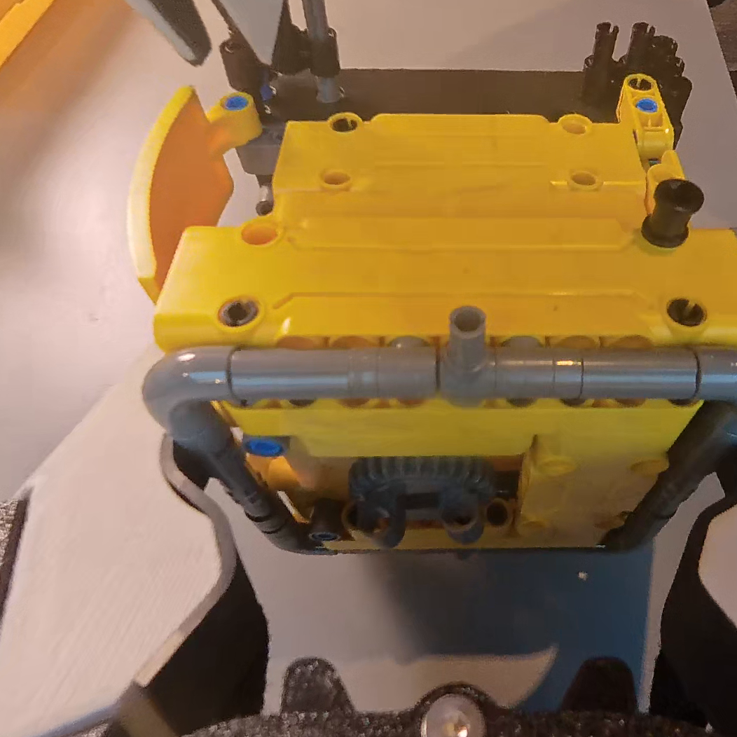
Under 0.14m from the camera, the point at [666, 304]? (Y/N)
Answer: Y
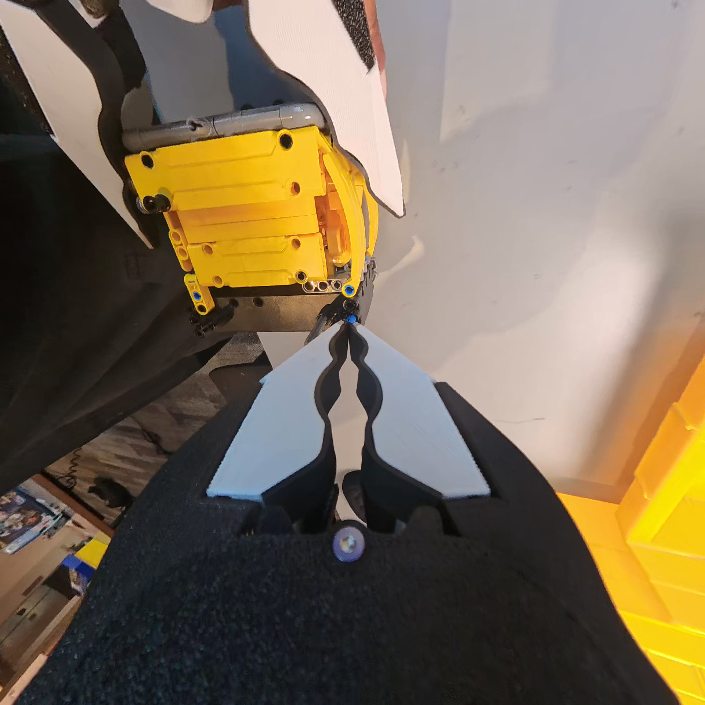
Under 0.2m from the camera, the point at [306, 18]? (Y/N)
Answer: Y
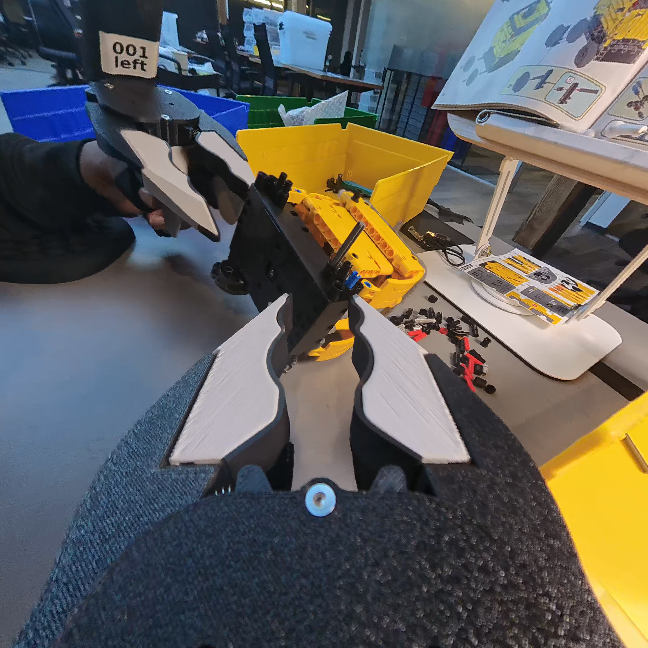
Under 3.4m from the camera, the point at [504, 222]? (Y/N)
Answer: Y
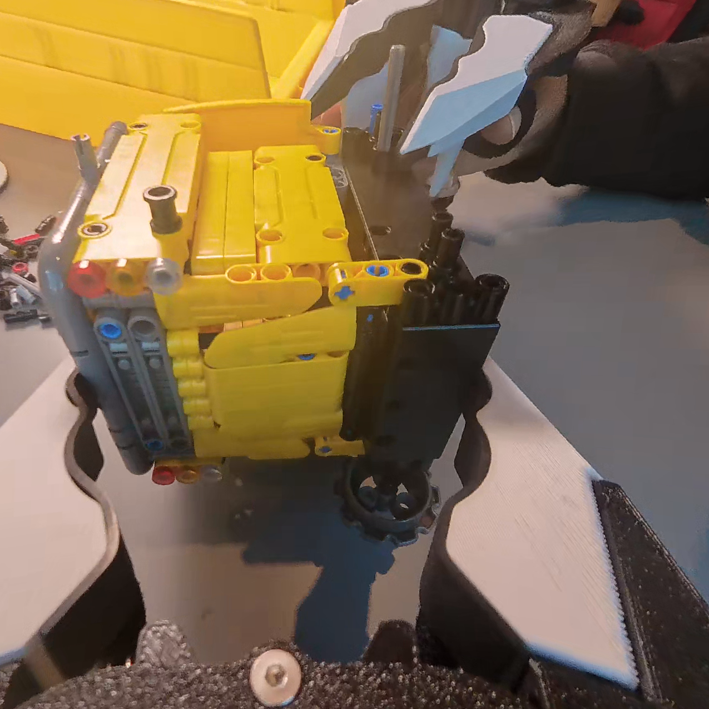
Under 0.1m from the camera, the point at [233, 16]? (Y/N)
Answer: N
